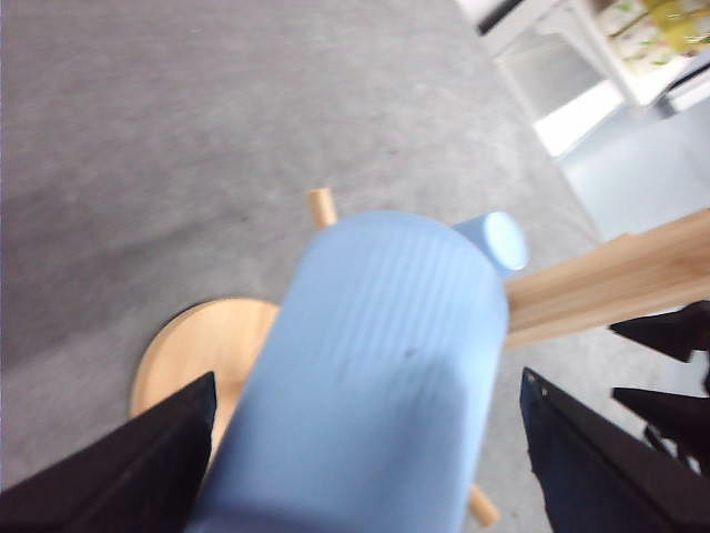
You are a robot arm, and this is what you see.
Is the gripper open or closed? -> The gripper is open, with its fingers spread apart.
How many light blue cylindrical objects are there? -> There are two light blue cylindrical objects.
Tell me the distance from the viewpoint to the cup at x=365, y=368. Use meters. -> 0.108 meters, roughly.
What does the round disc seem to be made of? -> Light-coloured wood
